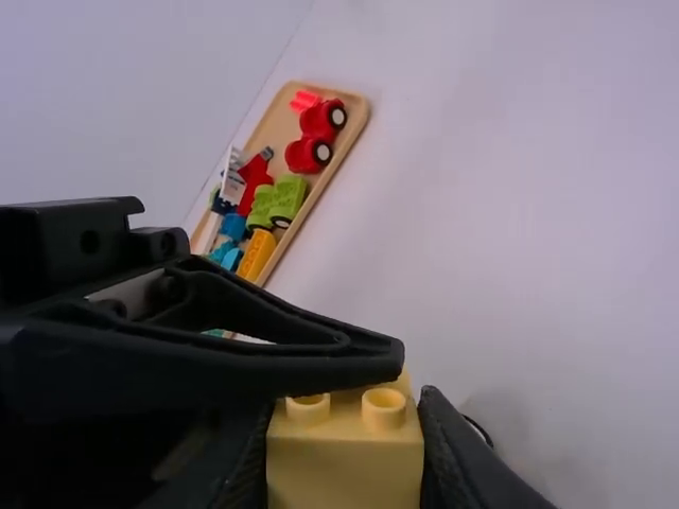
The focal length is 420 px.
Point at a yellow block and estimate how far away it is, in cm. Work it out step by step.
Position in the image: (345, 450)
Edge pixels: (267, 440), (422, 440)
Size in pixels = 422 − 267 = 155 px
Actual size ≈ 3.0 cm
Depth = focal length × actual size ÷ size in pixels = 420 × 3.0 ÷ 155 = 8.1 cm
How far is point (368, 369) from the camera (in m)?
0.092
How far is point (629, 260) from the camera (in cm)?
22.7
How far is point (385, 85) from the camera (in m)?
0.469
